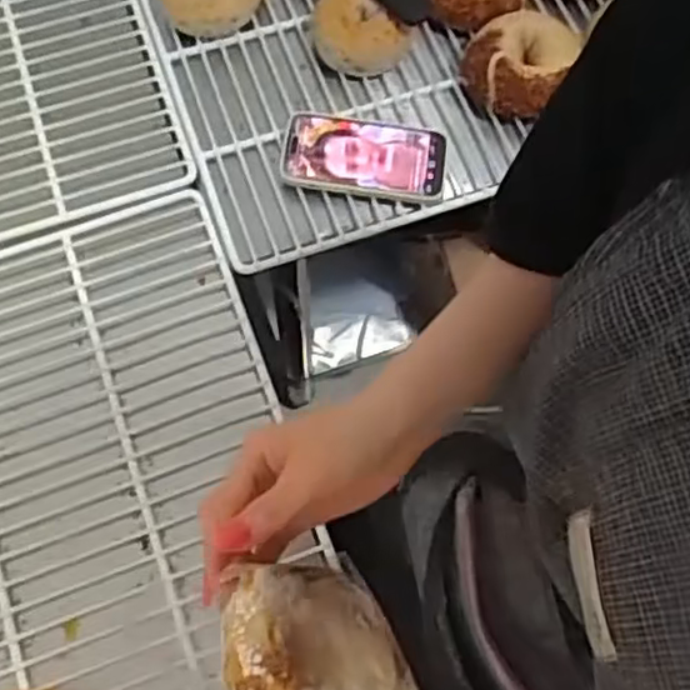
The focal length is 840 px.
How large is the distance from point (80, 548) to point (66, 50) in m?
0.467

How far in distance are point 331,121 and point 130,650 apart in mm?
464

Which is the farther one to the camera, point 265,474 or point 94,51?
point 94,51

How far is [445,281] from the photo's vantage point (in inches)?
49.06

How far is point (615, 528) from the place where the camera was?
1.150ft

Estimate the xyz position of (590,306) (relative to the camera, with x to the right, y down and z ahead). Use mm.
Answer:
(102, -16, 353)

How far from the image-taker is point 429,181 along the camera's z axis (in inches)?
28.76

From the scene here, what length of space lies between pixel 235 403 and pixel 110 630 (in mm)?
194

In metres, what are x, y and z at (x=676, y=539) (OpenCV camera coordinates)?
(0.120, 0.070, 0.312)

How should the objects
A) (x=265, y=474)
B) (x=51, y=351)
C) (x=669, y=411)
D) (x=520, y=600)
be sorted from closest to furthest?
(x=669, y=411) < (x=265, y=474) < (x=520, y=600) < (x=51, y=351)

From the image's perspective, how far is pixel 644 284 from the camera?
0.323 m

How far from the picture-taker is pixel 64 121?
0.765 meters

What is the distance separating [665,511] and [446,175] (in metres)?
0.496

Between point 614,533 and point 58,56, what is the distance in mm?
684

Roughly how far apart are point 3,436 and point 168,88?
0.349 metres

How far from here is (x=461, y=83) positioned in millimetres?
765

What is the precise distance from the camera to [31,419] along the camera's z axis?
2.266 ft

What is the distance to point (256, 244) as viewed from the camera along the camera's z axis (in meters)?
0.733

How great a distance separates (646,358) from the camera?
32.2 centimetres

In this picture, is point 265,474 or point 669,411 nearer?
point 669,411

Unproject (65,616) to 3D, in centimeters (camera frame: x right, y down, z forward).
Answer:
(-20.9, 20.3, 63.6)

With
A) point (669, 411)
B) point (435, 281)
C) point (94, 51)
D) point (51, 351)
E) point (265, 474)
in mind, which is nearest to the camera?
point (669, 411)

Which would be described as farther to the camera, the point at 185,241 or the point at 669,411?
the point at 185,241
